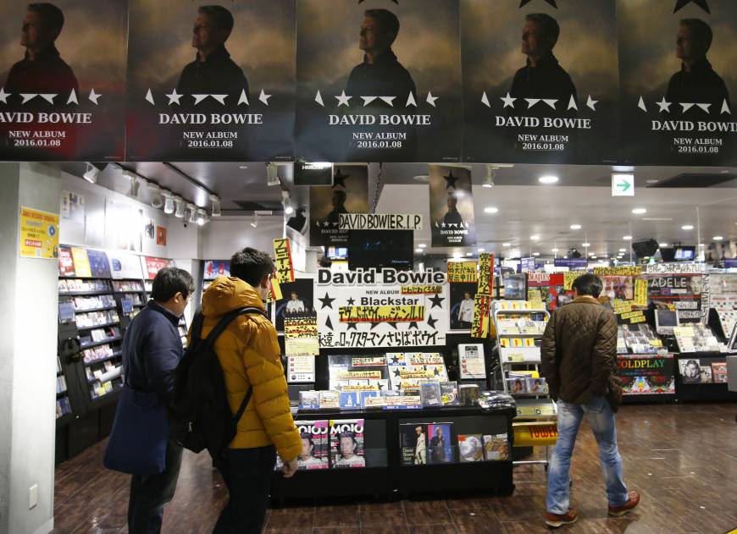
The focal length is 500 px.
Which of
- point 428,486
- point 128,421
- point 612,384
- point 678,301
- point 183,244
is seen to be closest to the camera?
point 128,421

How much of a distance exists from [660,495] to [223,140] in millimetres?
4354

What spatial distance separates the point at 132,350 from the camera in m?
2.62

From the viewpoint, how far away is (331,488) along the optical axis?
4.00 meters

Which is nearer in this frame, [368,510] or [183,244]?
[368,510]

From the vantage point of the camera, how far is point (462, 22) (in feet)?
9.00

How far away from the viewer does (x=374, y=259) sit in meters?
4.78

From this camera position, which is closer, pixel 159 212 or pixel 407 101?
pixel 407 101

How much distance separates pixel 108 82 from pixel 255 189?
226 inches

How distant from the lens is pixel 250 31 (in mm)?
2670

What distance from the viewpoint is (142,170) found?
6.73m

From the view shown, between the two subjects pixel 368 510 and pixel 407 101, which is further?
pixel 368 510

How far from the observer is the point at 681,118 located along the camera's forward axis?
9.14 ft

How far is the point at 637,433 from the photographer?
19.4 ft

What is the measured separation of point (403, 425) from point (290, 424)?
81.2 inches

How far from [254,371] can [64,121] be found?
1709 millimetres

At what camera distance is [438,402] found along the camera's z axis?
4.15m

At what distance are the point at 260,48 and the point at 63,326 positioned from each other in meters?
4.66

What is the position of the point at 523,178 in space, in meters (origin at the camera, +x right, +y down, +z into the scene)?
(2.11, -1.19, 6.74)

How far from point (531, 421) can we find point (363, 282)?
197cm

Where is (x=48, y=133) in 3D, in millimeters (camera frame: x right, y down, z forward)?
(-1680, -703, 2611)

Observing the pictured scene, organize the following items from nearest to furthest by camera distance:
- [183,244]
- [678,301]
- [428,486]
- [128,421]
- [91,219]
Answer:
[128,421]
[428,486]
[91,219]
[678,301]
[183,244]

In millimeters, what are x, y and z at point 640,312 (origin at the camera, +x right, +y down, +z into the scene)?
(4220, 709, 7703)
